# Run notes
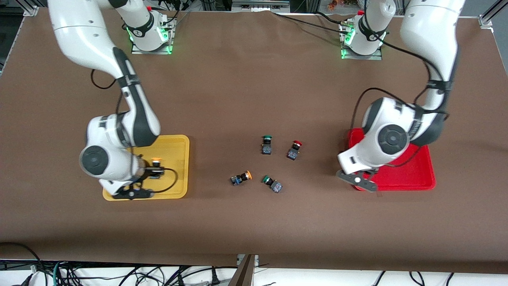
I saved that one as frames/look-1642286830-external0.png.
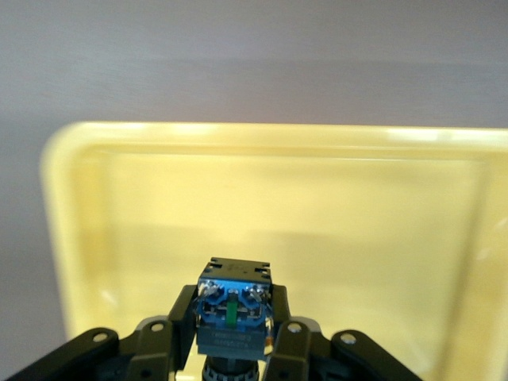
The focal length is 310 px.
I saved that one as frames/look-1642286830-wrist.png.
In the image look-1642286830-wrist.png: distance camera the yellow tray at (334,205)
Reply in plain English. The estimated depth of the yellow tray at (334,205) from the camera is 9.2 inches.
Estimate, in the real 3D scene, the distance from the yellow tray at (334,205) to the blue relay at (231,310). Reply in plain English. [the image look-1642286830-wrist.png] Taking depth into account, the yellow tray at (334,205) and the blue relay at (231,310) are 5.1 inches apart.
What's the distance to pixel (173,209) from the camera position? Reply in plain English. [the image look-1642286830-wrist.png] The distance between the lens and pixel (173,209) is 9.3 inches.
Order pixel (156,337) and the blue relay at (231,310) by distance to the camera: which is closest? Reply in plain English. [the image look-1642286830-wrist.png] From the camera's viewpoint, the closer of pixel (156,337) and the blue relay at (231,310) is pixel (156,337).
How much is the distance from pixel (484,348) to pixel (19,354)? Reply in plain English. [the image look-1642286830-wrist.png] Taking depth into account, pixel (484,348) and pixel (19,354) are 15.6 inches apart.
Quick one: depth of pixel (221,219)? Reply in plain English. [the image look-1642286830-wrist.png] Along the camera's viewing axis, pixel (221,219) is 9.3 inches out.
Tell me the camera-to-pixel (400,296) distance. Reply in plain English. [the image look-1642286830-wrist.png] Looking through the camera, pixel (400,296) is about 10.0 inches away.
